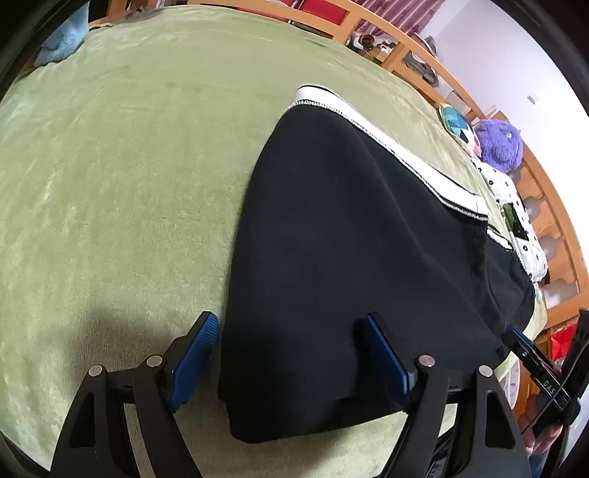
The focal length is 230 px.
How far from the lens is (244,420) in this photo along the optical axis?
8.5 centimetres

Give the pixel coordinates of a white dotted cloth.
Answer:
(523,220)

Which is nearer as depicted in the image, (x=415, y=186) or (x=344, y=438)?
(x=344, y=438)

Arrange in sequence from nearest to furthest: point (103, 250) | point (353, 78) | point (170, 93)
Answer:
point (103, 250) → point (170, 93) → point (353, 78)

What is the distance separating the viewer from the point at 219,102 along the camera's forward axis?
0.187m

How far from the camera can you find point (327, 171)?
0.488 feet

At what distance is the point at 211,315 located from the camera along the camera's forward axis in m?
0.100

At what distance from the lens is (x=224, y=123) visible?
17.3 centimetres

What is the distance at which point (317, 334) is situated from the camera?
10.9 cm

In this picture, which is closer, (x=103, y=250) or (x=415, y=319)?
(x=103, y=250)

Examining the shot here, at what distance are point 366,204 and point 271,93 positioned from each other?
0.673 feet

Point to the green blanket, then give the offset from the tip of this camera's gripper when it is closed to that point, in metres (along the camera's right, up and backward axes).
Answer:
[111,166], offset (-0.130, 0.100, 0.014)

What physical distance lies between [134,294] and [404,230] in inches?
7.25

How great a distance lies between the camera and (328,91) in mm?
171

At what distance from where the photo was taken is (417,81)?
769mm

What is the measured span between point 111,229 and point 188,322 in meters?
0.072

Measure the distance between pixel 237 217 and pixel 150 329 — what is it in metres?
0.084

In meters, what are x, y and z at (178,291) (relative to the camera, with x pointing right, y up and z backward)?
(-0.058, -0.019, -0.106)

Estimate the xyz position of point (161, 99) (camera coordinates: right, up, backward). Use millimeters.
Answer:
(-134, 161, -162)
